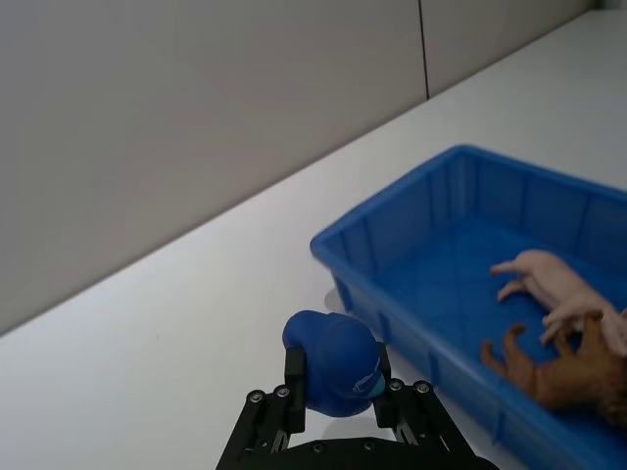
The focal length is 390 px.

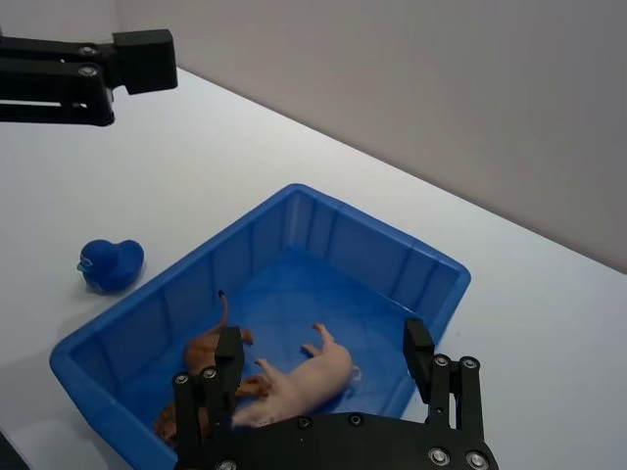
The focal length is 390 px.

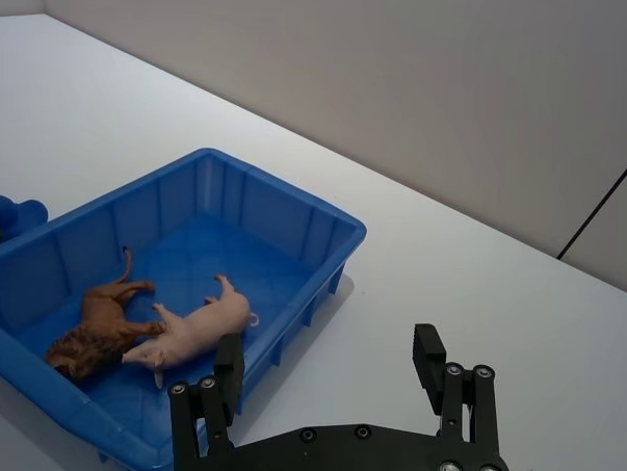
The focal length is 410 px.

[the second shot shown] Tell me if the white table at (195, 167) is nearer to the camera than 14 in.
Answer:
No.
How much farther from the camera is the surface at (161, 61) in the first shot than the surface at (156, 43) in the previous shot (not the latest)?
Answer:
10.4 in.
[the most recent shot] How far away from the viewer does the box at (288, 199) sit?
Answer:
14.5 in.
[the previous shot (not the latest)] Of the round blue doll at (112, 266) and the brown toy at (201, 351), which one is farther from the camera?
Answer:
The round blue doll.
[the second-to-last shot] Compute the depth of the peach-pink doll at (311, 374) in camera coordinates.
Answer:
10.6 in.
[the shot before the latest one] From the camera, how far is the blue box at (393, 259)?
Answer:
13.3 in.
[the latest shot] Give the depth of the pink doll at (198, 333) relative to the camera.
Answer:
11.3 in.
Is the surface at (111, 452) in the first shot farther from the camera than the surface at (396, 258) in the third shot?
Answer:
No.
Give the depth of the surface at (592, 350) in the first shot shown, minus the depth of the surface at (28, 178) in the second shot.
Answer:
-8.6 in.
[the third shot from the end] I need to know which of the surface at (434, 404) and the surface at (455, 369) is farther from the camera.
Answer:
The surface at (455, 369).
